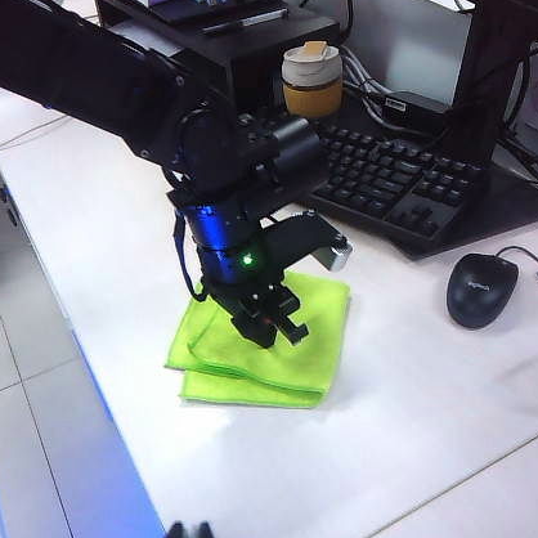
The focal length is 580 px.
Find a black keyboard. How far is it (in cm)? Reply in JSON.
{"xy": [393, 188], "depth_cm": 70.5}
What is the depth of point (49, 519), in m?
1.285
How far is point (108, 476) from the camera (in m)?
1.348
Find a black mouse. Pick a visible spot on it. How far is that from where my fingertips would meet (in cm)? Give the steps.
Where the fingertips would meet: at (189, 529), depth ≈ 9.6 cm
Black mouse: at (484, 278), depth ≈ 59.6 cm
Forward = object depth - fingertip depth = 59.6 - 9.6 = 50.0 cm
Right of the fingertips ≈ 25.3 cm
Down from the fingertips ≈ -6.1 cm
Straight-line distance = √(forward² + right² + down²) = √(50.0² + 25.3² + (-6.1)²) = 56.4 cm
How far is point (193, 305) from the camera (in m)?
0.636
